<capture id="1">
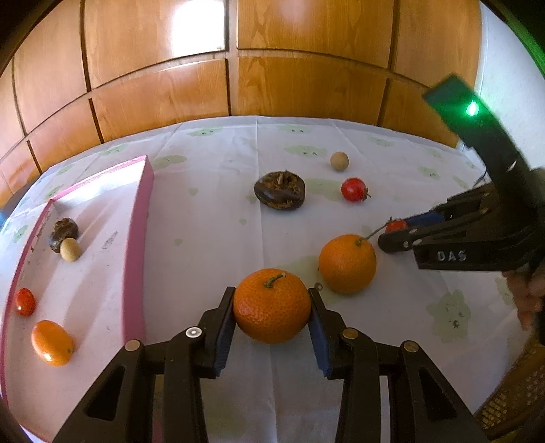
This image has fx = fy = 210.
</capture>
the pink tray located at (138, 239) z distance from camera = 147 mm.
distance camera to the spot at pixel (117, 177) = 213 mm.
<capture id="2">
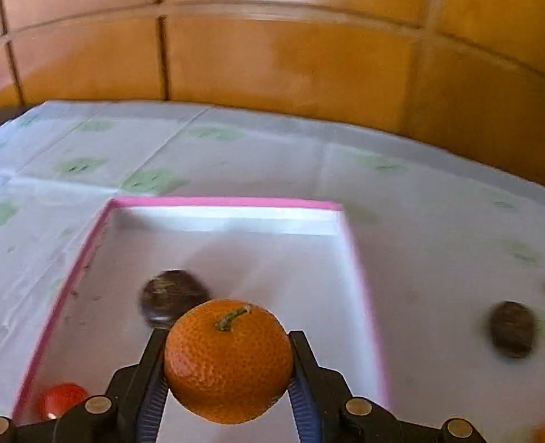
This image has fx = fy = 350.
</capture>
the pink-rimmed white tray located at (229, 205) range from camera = 268 mm.
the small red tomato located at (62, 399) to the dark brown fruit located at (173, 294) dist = 89 mm.
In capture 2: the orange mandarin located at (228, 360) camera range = 84 mm.
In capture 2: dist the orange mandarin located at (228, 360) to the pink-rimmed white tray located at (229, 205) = 191 mm.
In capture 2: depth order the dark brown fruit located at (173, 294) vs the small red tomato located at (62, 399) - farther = The dark brown fruit.
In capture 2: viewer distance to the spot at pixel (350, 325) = 216 mm.
